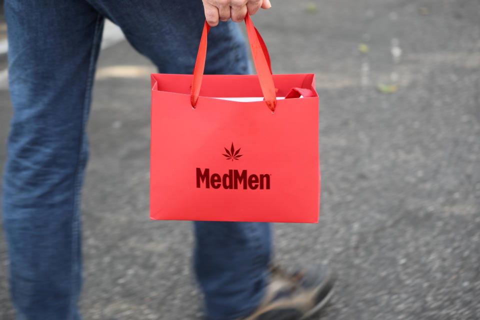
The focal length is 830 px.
width of the red bag handle @ (257, 61) (m)	0.11
width of the red shopping bag @ (235, 144) (m)	0.25
camera range to the red bag handle @ (257, 61) (m)	1.24
3D dist the red shopping bag @ (235, 144) to the red bag handle @ (257, 61) (m)	0.13
